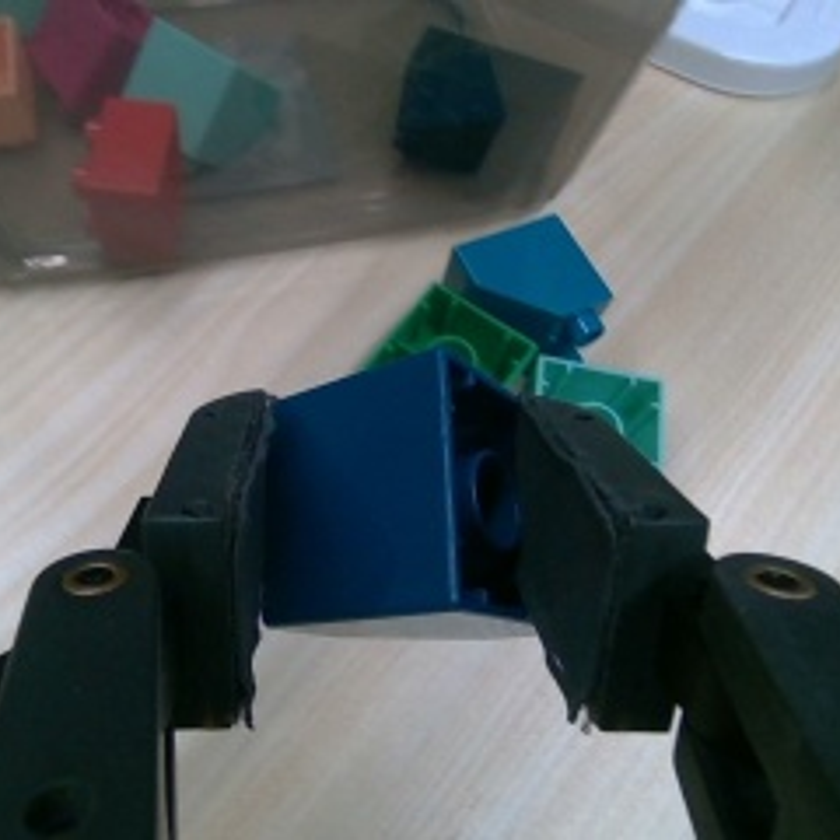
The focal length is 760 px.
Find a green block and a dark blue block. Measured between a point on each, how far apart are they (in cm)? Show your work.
Green block: at (621, 393), depth ~ 19.2 cm
Dark blue block: at (449, 117), depth ~ 18.8 cm
Offset across the image ~ 8.2 cm
Depth offset = 19.2 - 18.8 = 0.4 cm
Straight-line distance = sqrt(offset across the image**2 + depth offset**2) = sqrt(8.2**2 + 0.4**2) = 8.2 cm
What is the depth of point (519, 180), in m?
0.22
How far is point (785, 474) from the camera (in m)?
0.20
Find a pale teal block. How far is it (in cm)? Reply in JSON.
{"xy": [187, 75], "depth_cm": 15.9}
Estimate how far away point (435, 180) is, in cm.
20.9
